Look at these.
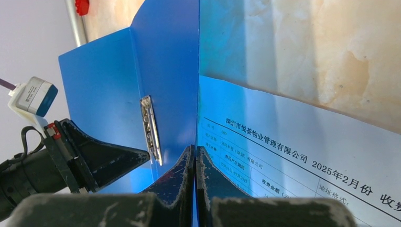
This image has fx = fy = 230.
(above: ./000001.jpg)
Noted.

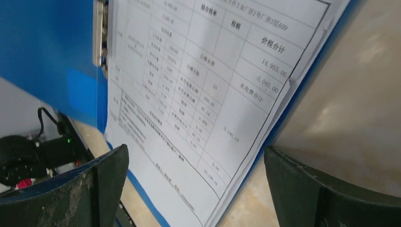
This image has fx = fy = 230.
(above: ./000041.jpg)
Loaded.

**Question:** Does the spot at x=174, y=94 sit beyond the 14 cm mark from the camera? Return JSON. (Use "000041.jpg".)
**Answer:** {"result": true}

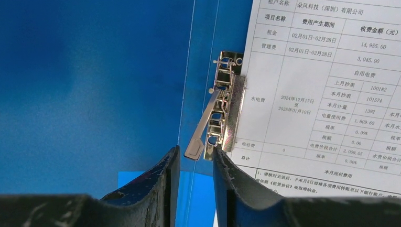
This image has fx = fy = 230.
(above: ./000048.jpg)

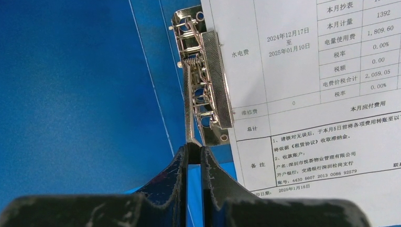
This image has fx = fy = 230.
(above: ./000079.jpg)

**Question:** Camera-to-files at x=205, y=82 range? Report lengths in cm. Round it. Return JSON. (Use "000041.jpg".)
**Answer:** {"result_cm": 17}

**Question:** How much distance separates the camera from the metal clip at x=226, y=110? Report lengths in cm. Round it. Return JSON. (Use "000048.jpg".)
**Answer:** {"result_cm": 19}

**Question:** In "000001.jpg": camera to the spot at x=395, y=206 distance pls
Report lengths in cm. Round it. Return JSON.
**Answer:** {"result_cm": 10}

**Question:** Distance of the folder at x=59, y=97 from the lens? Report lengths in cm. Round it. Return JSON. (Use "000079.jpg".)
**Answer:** {"result_cm": 16}

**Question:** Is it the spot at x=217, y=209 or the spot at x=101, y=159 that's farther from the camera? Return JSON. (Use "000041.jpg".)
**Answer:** {"result": "spot at x=217, y=209"}

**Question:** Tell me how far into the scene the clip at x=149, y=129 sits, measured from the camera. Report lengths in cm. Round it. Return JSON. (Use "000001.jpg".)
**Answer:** {"result_cm": 32}

